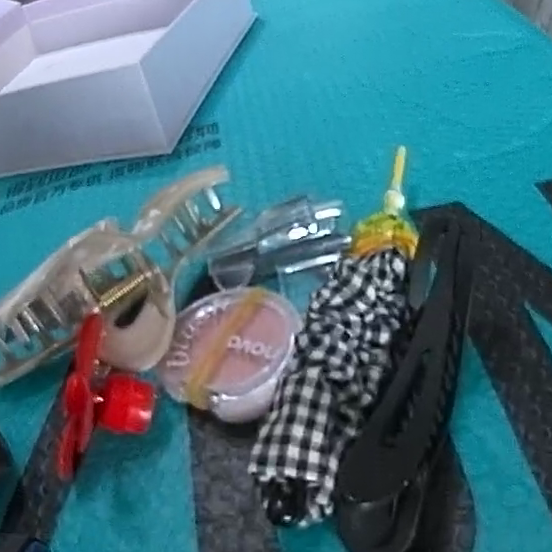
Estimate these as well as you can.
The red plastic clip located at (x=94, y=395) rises 0.029 m from the table.
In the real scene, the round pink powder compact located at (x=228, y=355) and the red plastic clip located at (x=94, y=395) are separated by 0.047 m, point to point.
